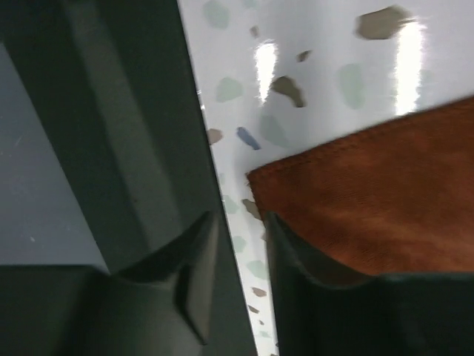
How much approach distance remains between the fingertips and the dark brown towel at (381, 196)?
1.2 cm

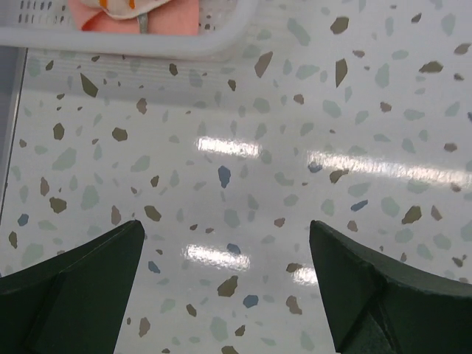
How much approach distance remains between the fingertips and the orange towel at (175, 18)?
23.0 cm

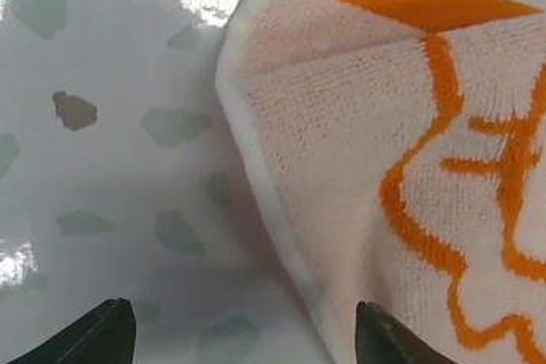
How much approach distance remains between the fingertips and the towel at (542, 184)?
4.2 cm

